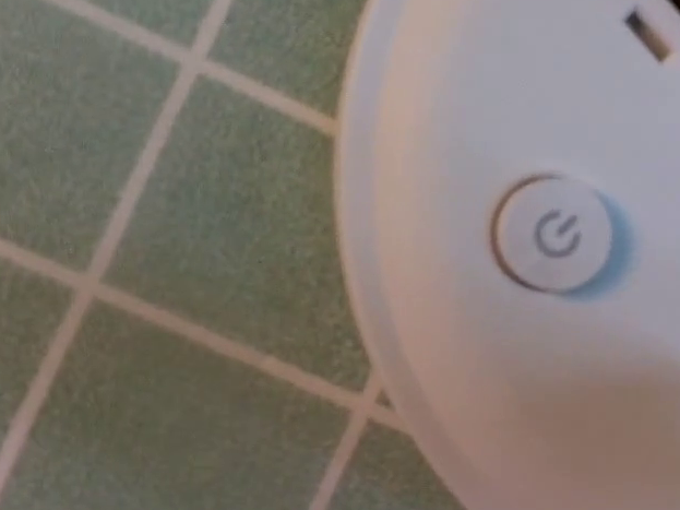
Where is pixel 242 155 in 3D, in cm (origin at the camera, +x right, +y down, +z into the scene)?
(-1.5, -1.5, 15.4)

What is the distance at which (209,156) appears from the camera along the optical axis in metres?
0.154

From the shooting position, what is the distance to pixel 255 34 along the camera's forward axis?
0.153 meters

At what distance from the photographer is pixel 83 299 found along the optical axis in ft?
0.509

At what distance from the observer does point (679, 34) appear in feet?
0.413

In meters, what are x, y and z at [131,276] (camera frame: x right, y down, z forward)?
(-0.032, 0.003, 0.155)

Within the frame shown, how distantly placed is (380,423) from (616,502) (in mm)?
41

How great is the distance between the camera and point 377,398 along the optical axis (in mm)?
158

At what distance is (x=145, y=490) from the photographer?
158 millimetres

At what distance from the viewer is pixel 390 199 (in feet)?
0.416

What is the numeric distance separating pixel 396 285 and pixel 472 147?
20 millimetres

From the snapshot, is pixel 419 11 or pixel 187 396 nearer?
pixel 419 11

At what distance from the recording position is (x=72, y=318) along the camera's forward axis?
0.155 m

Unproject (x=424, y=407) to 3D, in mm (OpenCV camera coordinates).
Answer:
(11, 20, 130)

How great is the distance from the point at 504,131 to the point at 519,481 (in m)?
0.046

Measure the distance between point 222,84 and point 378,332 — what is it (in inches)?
1.94

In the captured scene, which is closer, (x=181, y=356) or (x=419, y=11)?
(x=419, y=11)

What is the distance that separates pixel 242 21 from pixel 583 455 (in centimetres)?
8.2

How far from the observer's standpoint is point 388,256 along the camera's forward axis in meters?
0.128

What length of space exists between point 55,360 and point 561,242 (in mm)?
80

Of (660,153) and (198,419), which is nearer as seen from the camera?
(660,153)
